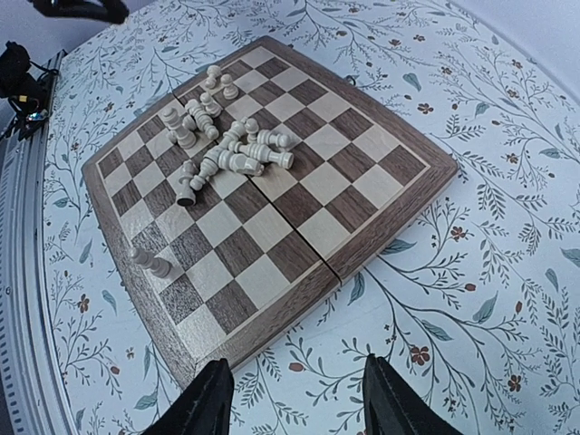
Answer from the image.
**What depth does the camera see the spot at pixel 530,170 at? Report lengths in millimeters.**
248 millimeters

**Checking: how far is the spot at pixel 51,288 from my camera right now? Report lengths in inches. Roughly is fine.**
11 inches

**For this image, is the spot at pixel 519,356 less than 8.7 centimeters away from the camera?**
No

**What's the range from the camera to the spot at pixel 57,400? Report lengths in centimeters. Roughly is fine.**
22 centimeters

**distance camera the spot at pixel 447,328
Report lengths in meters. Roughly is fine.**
0.21 meters

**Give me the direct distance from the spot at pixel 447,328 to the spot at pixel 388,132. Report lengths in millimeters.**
172 millimeters

